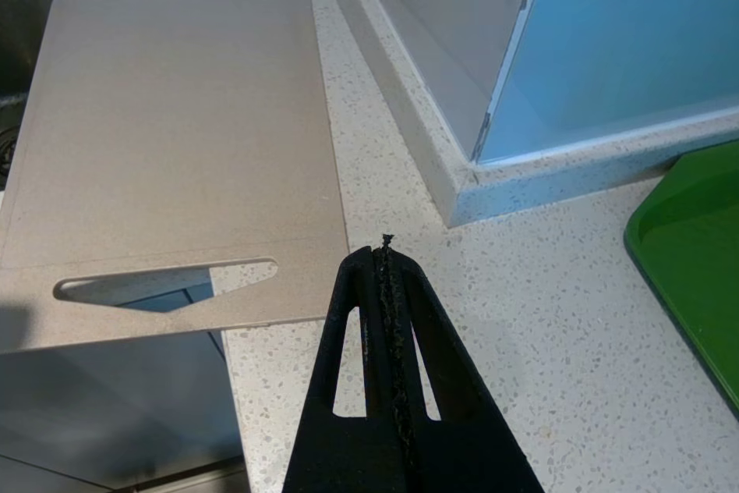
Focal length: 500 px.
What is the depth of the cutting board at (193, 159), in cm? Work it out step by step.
Actual size ≈ 25.9 cm
Edge pixels: (9, 179), (331, 145)
Size in pixels = √((331 - 9)² + (179 - 145)²) = 324 px
Depth = focal length · actual size / size in pixels = 500 · 25.9 / 324 = 40.0 cm
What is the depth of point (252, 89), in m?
0.437
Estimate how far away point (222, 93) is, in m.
0.436
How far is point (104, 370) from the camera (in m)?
0.501
